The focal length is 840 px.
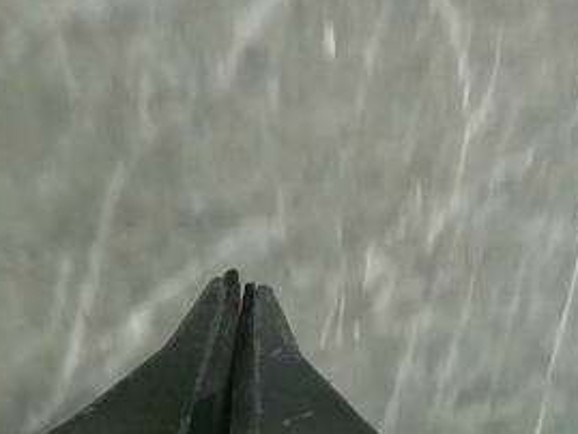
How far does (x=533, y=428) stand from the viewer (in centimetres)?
50.4

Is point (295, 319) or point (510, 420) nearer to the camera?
point (295, 319)

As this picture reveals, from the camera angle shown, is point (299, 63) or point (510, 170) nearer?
point (299, 63)

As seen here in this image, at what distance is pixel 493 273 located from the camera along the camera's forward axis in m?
0.503

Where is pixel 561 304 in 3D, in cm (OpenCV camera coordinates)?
(16.9, 5.4, 52.5)

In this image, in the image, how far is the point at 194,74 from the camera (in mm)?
427

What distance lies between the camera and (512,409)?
498mm

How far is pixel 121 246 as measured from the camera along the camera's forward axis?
0.400m

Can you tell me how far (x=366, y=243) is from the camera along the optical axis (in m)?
0.463

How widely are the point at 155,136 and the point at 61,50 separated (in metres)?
0.060

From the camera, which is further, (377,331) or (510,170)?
(510,170)

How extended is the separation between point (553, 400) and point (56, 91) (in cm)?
34.1

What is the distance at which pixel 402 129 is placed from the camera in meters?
0.483

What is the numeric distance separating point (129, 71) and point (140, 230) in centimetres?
7.8

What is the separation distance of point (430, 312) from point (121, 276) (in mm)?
180

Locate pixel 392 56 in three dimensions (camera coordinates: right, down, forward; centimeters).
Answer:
(5.9, -9.3, 48.5)

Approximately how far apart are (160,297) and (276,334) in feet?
0.967

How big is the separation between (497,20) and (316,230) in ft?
0.625

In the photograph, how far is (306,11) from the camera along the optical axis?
18.19 inches

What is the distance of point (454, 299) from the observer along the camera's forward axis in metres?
0.487

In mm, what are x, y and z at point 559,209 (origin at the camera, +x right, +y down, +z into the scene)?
(171, -5, 534)
